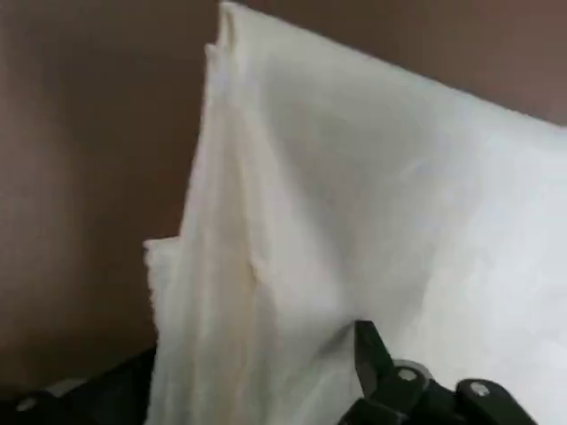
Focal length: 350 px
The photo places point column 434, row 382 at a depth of 0.101 m.
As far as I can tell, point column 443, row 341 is 0.170 m from the camera.
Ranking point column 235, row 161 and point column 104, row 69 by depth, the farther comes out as point column 235, row 161.
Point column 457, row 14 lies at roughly 0.152 m from the camera.
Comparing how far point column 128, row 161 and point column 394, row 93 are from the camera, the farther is point column 394, row 93.
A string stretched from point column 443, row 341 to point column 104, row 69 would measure 0.184 m.
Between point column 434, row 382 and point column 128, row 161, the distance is 0.116 m.
